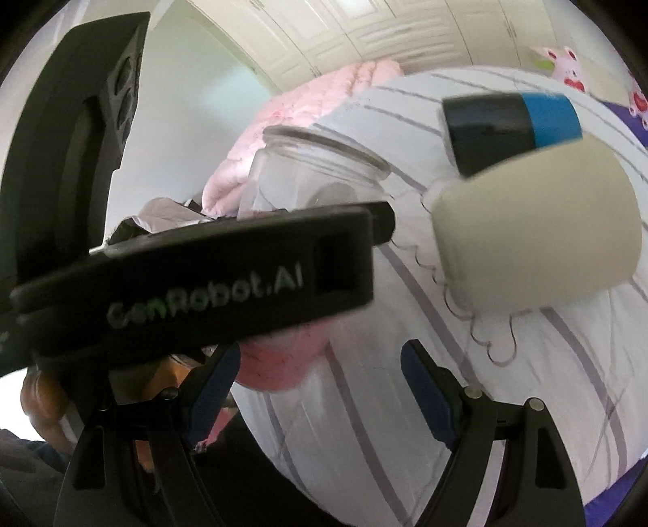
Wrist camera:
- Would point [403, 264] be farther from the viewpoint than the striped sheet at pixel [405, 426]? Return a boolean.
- true
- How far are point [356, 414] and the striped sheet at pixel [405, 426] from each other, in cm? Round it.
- 3 cm
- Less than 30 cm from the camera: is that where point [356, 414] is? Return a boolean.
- true
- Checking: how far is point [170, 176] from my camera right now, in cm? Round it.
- 220 cm
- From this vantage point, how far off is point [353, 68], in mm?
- 1027 mm
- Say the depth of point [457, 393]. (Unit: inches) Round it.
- 3 in
